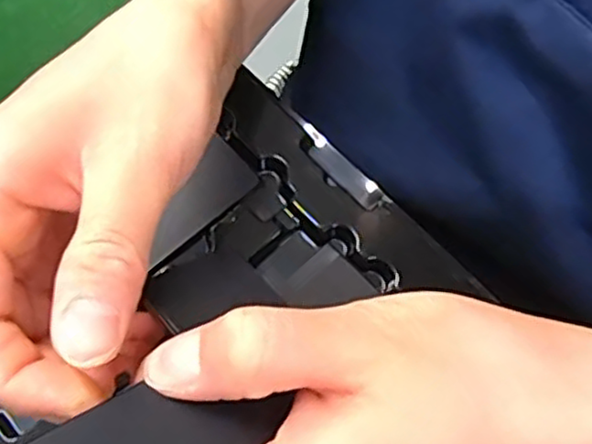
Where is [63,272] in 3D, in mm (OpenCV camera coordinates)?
(-58, 13, 166)

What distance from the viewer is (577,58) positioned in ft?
0.734

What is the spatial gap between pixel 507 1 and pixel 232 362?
0.150 m

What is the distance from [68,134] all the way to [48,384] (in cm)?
6.3

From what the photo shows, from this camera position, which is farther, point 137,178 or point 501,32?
point 501,32

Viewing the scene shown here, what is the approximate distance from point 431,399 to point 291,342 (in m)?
0.035

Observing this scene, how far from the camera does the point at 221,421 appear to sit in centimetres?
16.5

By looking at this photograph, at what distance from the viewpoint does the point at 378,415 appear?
160 mm

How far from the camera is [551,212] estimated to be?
27.8cm

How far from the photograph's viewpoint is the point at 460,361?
6.73 inches

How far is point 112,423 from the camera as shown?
15.7 cm

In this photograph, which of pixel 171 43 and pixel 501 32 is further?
pixel 501 32

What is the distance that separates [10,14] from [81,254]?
0.253m

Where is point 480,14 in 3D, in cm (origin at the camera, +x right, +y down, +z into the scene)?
(6.0, -6.9, 23.8)

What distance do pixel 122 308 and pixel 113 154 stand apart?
4.0cm

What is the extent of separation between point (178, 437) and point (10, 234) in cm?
6.6

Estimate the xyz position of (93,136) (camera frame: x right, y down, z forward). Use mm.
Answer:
(-53, -22, 176)

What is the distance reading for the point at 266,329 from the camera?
0.159 meters

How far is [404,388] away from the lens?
16.4 cm

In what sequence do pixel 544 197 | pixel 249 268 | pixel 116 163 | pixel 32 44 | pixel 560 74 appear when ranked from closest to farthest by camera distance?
pixel 116 163
pixel 560 74
pixel 544 197
pixel 249 268
pixel 32 44

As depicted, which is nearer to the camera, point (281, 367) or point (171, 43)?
point (281, 367)

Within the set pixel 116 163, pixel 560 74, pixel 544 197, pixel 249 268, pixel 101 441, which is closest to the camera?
pixel 101 441

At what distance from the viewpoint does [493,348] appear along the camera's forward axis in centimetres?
17.7
